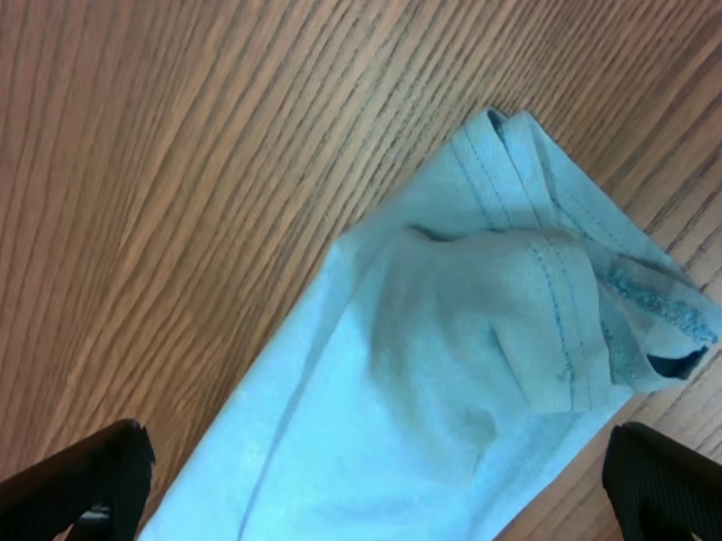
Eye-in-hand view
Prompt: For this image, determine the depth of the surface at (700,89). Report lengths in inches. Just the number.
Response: 6

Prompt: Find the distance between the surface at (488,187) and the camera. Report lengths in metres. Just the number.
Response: 0.17

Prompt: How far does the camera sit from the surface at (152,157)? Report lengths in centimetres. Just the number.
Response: 23

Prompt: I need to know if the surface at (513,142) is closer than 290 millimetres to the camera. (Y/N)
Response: Y.

